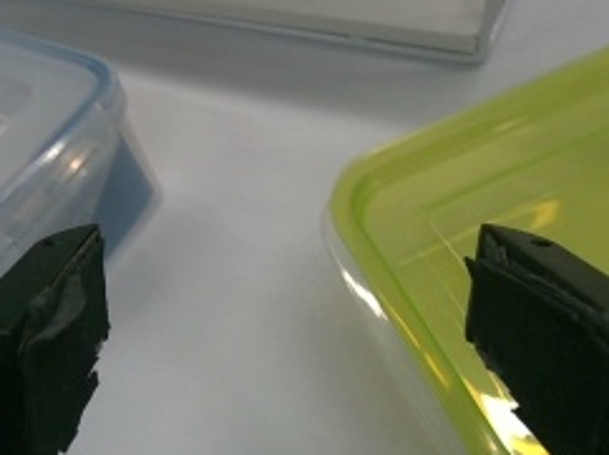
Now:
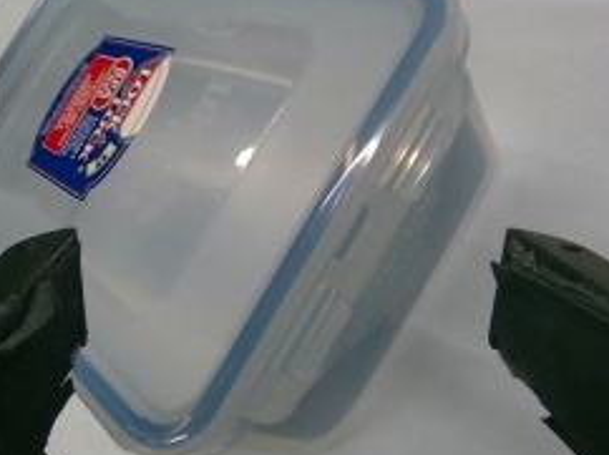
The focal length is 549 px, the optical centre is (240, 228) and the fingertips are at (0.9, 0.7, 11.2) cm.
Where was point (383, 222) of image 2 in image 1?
[52, 202]
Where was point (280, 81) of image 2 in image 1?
[4, 111]
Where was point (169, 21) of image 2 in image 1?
out of view
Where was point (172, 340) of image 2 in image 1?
out of view
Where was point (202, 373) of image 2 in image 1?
out of view
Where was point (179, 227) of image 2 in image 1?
out of view
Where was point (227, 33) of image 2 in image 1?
out of view
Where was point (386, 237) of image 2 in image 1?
[55, 214]
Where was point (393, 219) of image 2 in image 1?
[59, 202]
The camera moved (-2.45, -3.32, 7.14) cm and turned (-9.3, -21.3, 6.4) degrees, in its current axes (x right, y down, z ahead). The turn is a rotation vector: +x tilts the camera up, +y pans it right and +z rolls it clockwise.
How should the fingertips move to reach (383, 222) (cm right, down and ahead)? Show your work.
Match in image 1: (52, 202)
Lens distortion: small
With the camera's turn undone = (52, 202) rotated by (9.3, 21.3, -6.4) degrees = (255, 124)
Parallax in x = 255 − 383 = -128 px
Pixels from centre = 255 − 240 = 15 px
Depth = (focal length × move right − pixels from centre × move ahead) / parallax = (549 × (-2.45) − 15 × 7.14) / (-128) = (-1345.05 − 107.1) / (-128) = -1452.15 / (-128) = 11.3 cm
Right of the camera = (x − centre x) × depth / focal length = (383 − 240) × 11.3 / 549 = 2.9 cm
Down from the camera = (y − centre y) × depth / focal length = (222 − 228) × 11.3 / 549 = -0.1 cm
Offset = (right, down, depth) − fingertips = (2.9, -0.1, 11.3) − (0.9, 0.7, 11.2) = (2.0, -0.8, 0.1) cm
Between the fingers? maybe
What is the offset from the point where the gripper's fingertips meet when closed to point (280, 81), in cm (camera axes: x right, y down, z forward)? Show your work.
Match in image 1: (4, 111)
Lens distortion: small
With the camera's turn undone = (4, 111) rotated by (9.3, 21.3, -6.4) degrees = (200, 43)
Parallax in x = 200 − 280 = -80 px
Pixels from centre = 200 − 240 = -40 px
Depth = (focal length × move right − pixels from centre × move ahead) / parallax = (549 × (-2.45) − (-40) × 7.14) / (-80) = (-1345.05 − (-285.6)) / (-80) = -1059.45 / (-80) = 13.2 cm
Right of the camera = (x − centre x) × depth / focal length = (280 − 240) × 13.2 / 549 = 1.0 cm
Down from the camera = (y − centre y) × depth / focal length = (81 − 228) × 13.2 / 549 = -3.5 cm
Offset = (right, down, depth) − fingertips = (1.0, -3.5, 13.2) − (0.9, 0.7, 11.2) = (0.1, -4.2, 2.0) cm
Between the fingers? no
